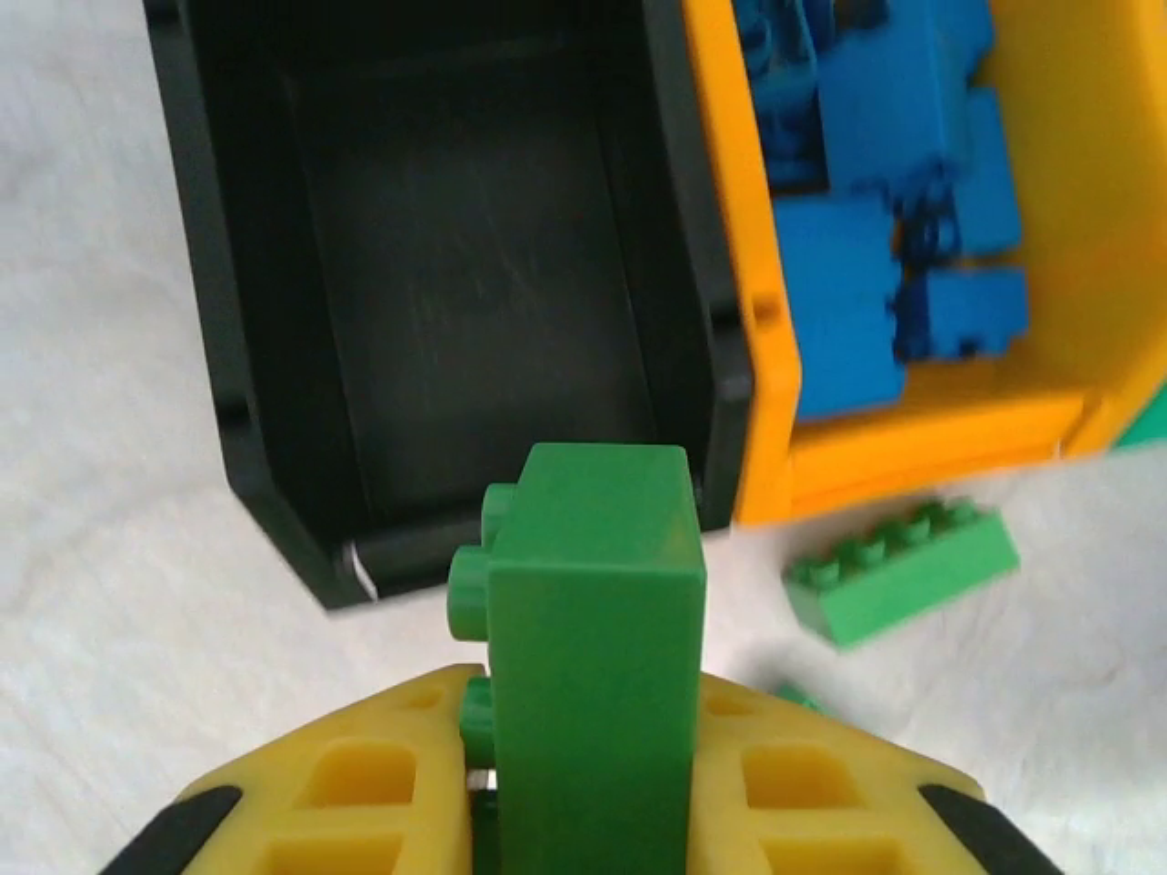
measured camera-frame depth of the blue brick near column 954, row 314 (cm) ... 21.5
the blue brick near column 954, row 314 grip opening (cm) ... 2.7
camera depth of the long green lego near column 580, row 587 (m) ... 0.063
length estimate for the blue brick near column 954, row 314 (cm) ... 3.8
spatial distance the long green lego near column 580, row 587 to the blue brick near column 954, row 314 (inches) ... 7.8
